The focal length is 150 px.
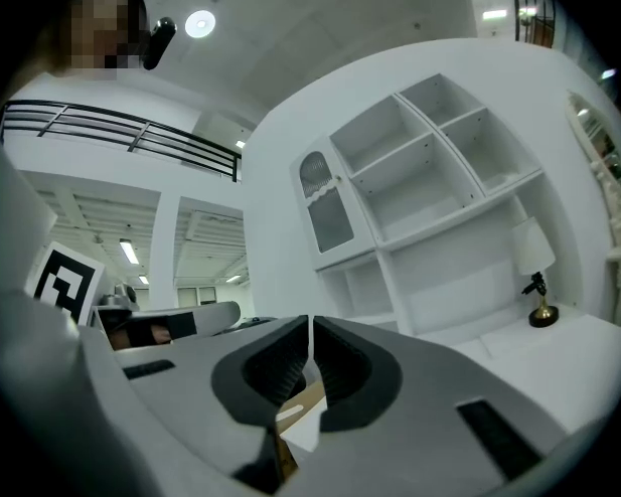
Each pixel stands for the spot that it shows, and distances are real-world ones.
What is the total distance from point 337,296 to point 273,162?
1487 millimetres

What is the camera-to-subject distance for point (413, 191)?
0.626 metres

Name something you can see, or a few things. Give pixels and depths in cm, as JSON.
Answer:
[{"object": "door", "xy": [325, 209], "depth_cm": 65.4}]

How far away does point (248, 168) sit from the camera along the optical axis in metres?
1.902

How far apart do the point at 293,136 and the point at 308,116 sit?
0.814 feet

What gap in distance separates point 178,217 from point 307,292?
6.628ft

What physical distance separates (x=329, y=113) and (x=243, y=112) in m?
3.104

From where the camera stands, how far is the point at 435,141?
1.309 feet

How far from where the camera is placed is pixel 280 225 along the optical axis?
126.9 cm

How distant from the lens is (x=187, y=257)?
111.07 inches

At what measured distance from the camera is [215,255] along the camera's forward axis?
3.204m

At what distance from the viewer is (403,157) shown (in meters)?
0.502

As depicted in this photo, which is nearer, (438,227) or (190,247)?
(438,227)

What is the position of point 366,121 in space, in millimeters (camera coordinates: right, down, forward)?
(285, -638, 601)

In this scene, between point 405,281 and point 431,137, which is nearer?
point 431,137

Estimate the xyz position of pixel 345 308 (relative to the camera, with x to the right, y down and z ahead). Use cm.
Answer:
(17.4, 29.6, 71.4)

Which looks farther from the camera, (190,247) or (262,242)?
(190,247)

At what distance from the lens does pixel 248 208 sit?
173.7cm
